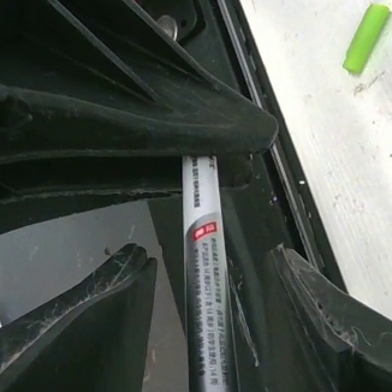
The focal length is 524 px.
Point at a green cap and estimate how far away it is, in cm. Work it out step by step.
Pixel: (367, 37)
Opposite edges: (349, 71), (380, 5)
Apparent size = √((380 - 349)² + (71 - 5)²) = 73 px
Physical size ≈ 4.2 cm
Depth = focal length × physical size / apparent size = 524 × 4.2 / 73 = 30.1 cm
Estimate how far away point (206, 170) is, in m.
0.146
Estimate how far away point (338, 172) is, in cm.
34.0
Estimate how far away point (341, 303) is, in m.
0.096
